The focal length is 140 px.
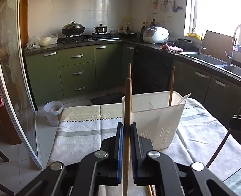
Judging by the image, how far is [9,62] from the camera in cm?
78.7

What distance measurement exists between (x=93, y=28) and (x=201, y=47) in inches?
63.38

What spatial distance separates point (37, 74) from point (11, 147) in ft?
2.944

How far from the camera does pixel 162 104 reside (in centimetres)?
34.8

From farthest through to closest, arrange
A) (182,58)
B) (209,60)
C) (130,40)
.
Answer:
1. (130,40)
2. (209,60)
3. (182,58)

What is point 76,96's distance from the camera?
1.874 m

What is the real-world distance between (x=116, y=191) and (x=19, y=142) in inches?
54.94

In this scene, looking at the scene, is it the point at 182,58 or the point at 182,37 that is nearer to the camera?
the point at 182,58

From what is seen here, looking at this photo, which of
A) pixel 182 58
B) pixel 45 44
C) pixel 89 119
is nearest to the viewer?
pixel 89 119

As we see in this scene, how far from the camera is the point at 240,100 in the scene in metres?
0.689

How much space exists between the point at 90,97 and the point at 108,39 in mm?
844

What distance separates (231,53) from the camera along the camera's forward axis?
0.973 m

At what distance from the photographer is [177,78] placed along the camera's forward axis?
1174 millimetres

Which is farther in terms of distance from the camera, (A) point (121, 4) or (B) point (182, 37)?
(A) point (121, 4)

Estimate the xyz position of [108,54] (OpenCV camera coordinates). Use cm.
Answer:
(-16.3, -57.4, 179.8)

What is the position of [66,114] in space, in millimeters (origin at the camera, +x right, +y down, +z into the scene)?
(-207, 62, 509)

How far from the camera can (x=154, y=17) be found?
1837 mm

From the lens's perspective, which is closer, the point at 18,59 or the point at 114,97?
the point at 18,59

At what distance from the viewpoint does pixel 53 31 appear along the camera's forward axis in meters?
1.736

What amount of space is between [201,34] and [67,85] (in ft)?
5.893

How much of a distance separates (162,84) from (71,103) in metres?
1.191

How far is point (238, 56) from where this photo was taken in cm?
99.9

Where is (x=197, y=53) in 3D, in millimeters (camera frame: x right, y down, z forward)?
(798, -453, 1265)
